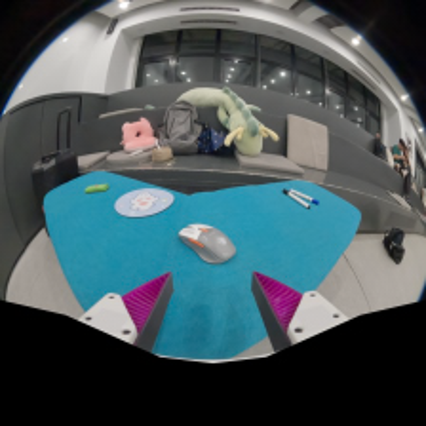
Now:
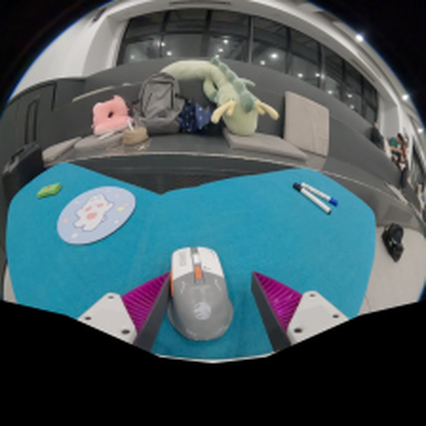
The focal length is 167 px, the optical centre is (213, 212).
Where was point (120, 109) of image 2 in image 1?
[146, 130]
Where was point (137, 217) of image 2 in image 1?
[176, 205]
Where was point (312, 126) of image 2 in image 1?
[312, 144]
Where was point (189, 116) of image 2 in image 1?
[206, 140]
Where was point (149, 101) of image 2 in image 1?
[172, 125]
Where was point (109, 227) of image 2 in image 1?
[158, 208]
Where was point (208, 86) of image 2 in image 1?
[221, 113]
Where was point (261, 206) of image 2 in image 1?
[255, 202]
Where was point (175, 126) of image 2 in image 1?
[195, 148]
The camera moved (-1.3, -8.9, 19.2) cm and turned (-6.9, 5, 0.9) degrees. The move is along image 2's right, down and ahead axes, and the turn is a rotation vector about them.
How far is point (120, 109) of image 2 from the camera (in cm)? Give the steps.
Match in image 1: (146, 130)
Lens distortion: too large to triangulate
Depth by eye: about 87.3 cm
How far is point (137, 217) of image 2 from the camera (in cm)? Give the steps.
Match in image 1: (176, 205)
Lens distortion: too large to triangulate
Depth by eye: about 29.3 cm
